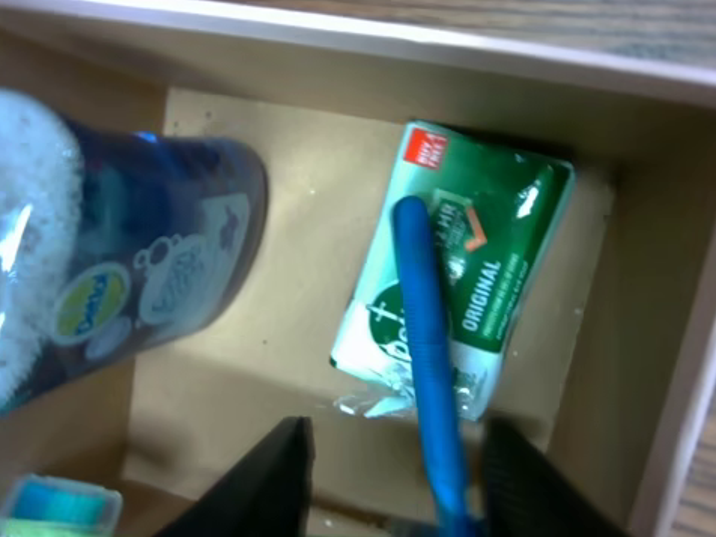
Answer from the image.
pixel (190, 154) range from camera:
16 cm
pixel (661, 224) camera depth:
11 cm
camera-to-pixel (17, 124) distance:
11 cm
